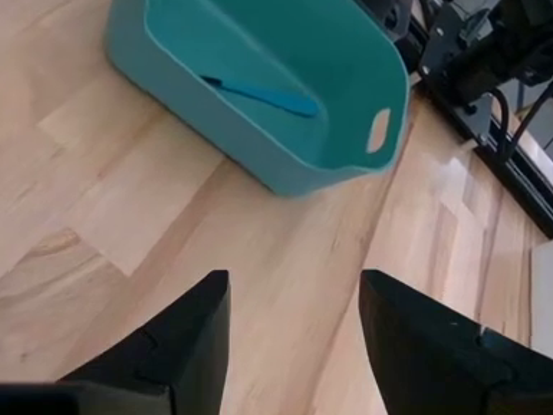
Tell me whether the jaws would still fall short of the teal plastic tray near (237,15) once pushed 620 mm along their axis. (yes/no) no
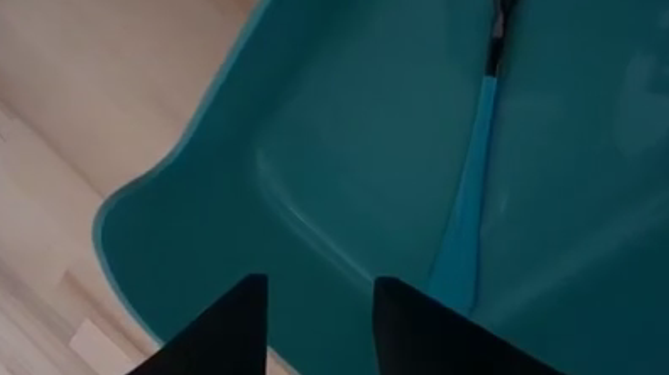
Tell me whether the jaws would still fall short of the teal tray near (651,255) once pushed 86 mm along their axis. (yes/no) no
